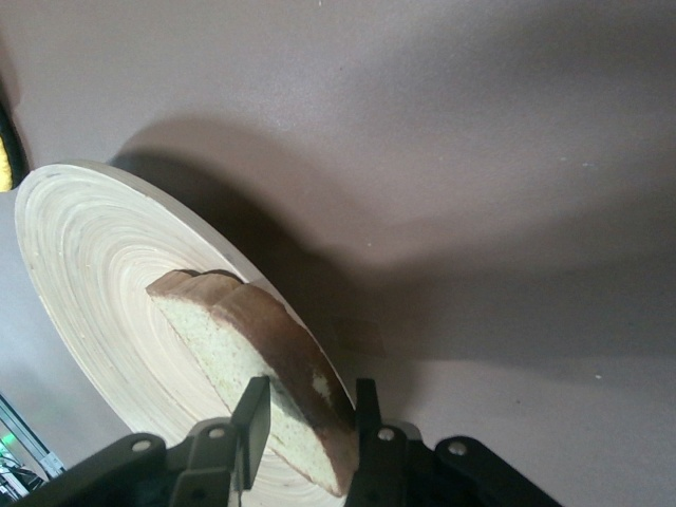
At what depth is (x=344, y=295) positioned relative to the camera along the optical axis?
0.683 feet

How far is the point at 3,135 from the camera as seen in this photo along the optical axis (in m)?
0.32

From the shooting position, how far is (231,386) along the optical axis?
0.22 m

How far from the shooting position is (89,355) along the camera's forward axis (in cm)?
36.1

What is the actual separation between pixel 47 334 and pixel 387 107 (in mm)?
613

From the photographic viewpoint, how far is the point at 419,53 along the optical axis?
13.4 centimetres

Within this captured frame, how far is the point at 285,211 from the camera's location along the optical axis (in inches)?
7.95

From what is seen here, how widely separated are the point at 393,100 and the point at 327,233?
0.231 ft

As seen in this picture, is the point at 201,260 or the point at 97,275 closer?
the point at 201,260

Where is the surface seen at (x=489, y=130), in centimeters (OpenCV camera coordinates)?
(4.9, -4.1, 13.4)

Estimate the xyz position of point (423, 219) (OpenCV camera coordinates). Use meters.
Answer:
(0.033, -0.014, 0.164)

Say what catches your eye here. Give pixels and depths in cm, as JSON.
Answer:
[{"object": "slice", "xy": [232, 338], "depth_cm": 16.0}, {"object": "plate", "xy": [95, 254], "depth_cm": 28.9}]

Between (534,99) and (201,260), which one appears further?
(201,260)

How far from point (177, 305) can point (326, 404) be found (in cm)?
9.8

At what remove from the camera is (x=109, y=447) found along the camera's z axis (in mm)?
109

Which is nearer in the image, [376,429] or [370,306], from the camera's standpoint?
[376,429]

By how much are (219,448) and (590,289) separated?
0.13m

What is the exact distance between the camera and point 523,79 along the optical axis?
0.12 meters
